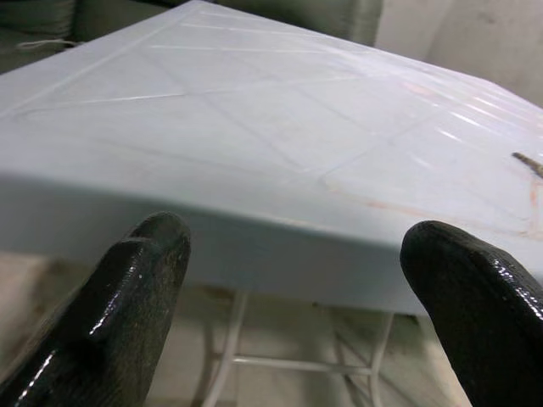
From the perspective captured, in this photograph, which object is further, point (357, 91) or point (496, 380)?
point (357, 91)

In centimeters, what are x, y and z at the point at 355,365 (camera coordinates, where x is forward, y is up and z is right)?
(89.4, -42.6, 21.1)

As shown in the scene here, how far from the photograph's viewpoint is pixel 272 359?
0.849 m

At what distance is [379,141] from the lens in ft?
0.771

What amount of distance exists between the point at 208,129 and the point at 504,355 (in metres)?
0.157

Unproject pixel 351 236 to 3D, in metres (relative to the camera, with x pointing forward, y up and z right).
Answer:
(0.139, -0.014, 0.031)

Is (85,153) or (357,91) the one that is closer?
(85,153)

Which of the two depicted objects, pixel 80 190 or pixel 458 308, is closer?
pixel 458 308

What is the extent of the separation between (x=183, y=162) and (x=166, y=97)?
7.4 centimetres

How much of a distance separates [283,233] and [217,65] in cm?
20.6

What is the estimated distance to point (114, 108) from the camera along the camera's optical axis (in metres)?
0.174

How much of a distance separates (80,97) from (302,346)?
858 mm

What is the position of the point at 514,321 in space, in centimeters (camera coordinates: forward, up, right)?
(6.1, -2.1, 4.3)

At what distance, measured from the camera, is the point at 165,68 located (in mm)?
248

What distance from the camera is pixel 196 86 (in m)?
0.232

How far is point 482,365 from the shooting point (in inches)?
2.69

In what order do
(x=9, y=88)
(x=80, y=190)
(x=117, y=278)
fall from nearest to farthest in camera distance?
1. (x=117, y=278)
2. (x=80, y=190)
3. (x=9, y=88)

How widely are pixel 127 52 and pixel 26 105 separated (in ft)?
0.413

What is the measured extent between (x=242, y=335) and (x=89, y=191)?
828 millimetres

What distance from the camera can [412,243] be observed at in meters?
0.096

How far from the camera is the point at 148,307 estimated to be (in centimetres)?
6.9

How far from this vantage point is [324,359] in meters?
0.882

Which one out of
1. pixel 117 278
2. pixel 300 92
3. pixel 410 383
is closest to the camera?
pixel 117 278
